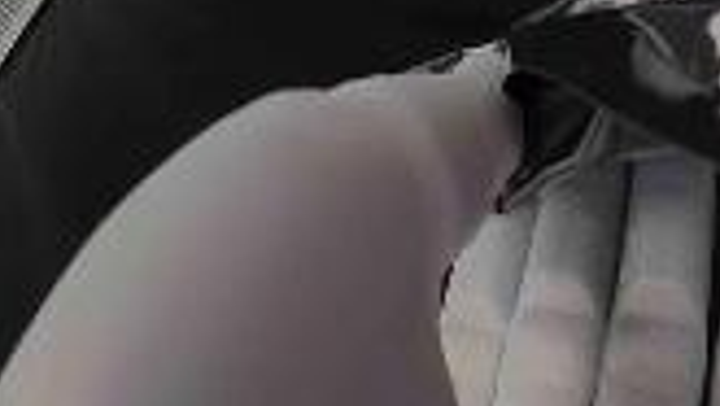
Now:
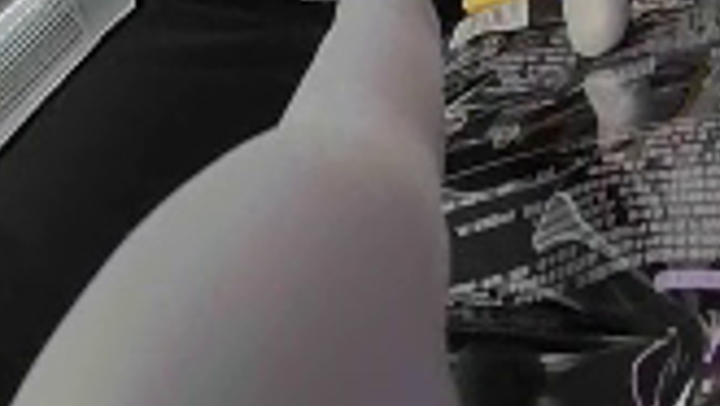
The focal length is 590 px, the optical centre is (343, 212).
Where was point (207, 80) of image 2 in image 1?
out of view
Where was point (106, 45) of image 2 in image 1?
out of view
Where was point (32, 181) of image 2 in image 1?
out of view
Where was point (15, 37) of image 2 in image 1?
out of view
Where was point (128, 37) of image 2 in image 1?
out of view
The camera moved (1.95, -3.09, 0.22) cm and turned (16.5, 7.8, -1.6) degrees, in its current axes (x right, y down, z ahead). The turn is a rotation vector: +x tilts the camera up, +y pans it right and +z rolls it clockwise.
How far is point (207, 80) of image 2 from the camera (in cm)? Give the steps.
Same point in image 1: out of view, so can't triangulate
Depth ≈ 135.7 cm
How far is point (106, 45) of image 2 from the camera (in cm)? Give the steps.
Same point in image 1: out of view, so can't triangulate
Depth ≈ 160.6 cm
